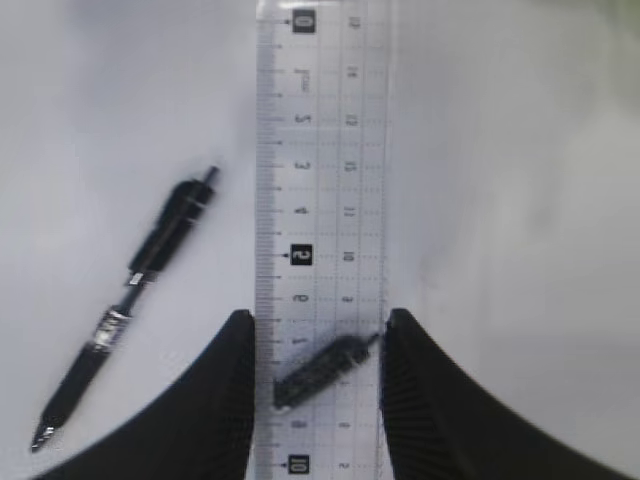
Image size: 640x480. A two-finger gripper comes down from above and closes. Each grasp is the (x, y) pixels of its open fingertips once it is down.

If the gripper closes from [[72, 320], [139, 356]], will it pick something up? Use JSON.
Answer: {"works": true}

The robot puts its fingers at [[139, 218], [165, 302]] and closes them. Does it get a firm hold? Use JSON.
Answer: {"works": false, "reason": "slips"}

